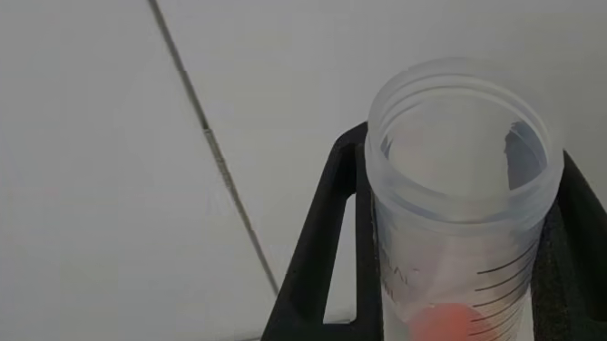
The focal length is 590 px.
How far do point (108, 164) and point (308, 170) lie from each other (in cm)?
11.4

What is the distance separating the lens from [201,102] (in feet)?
1.085

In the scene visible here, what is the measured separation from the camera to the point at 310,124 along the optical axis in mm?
342

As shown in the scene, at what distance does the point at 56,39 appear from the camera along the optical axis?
305 millimetres

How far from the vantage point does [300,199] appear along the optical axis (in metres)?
0.381

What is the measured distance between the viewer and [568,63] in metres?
0.317

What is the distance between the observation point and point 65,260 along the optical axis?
410 millimetres

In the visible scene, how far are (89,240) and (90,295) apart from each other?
2.21 inches

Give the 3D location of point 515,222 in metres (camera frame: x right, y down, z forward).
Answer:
(0.034, 0.008, 0.091)

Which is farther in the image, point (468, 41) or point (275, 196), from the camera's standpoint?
point (275, 196)

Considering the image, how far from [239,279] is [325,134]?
14.0 centimetres

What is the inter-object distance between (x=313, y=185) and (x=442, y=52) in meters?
0.118

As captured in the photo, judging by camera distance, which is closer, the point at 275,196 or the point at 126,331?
the point at 275,196

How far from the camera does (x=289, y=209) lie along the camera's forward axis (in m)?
0.386

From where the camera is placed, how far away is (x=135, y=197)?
375 millimetres

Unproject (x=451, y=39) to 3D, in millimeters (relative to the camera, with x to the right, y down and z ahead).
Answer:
(80, -71, 307)

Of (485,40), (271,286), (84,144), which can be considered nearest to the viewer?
(485,40)
